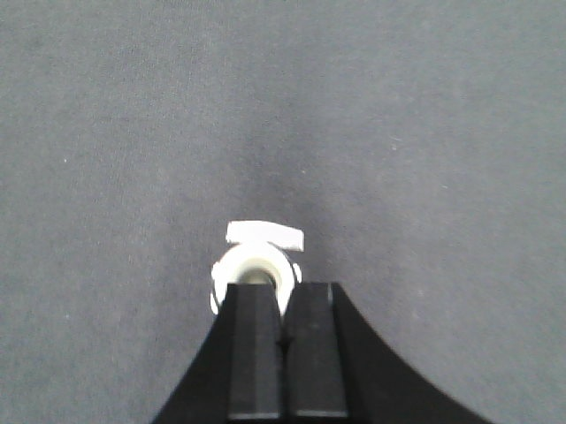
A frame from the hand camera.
Q: Say the depth of the spot at pixel x=300, y=407. [centimeters] Leave out the unit.
A: 7.5
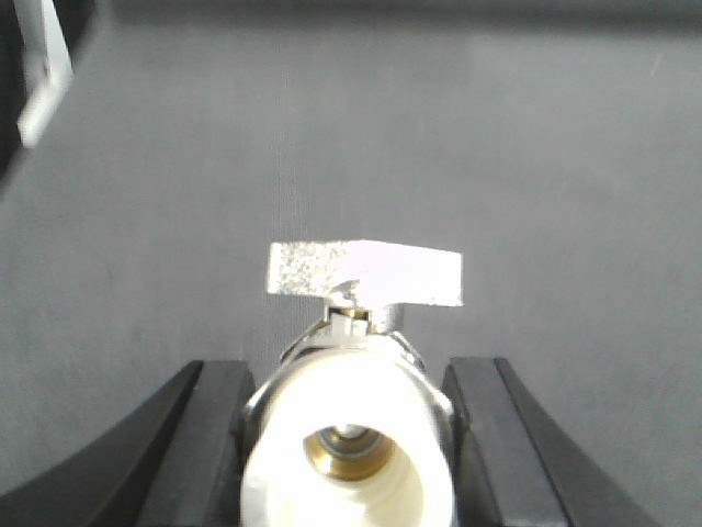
Q: Say the depth of the spot at pixel x=398, y=24. [centimeters] Leave out the unit.
A: 82.9
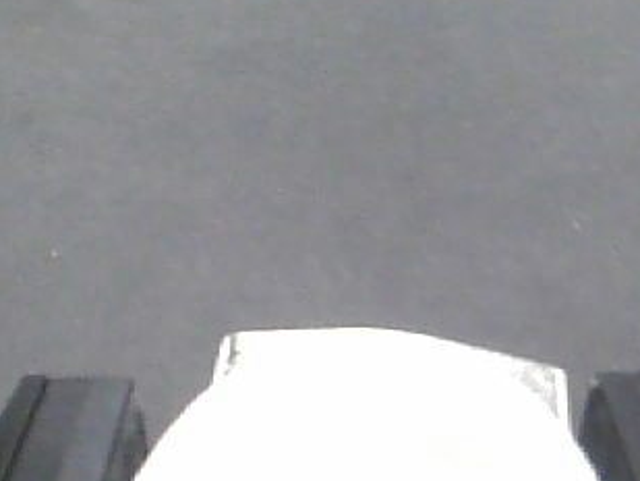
Q: Say the depth of the spot at pixel x=17, y=372. [centimeters] Leave out the unit.
A: 45.0
